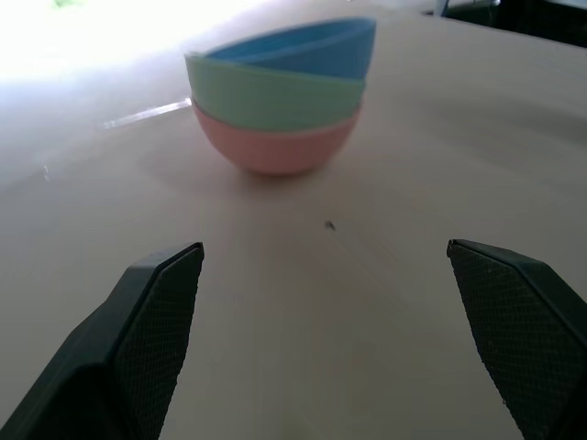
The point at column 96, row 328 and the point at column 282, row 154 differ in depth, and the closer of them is the point at column 96, row 328.
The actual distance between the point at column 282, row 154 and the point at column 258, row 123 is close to three centimetres.
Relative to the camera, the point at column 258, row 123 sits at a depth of twenty-three centimetres.
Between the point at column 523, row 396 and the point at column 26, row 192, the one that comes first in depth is the point at column 523, row 396.
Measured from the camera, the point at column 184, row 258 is nine centimetres away.
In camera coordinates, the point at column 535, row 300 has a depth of seven centimetres.
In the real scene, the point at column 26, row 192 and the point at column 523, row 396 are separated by thirty-two centimetres, point to point.
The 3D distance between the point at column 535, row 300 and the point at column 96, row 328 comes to eight centimetres.
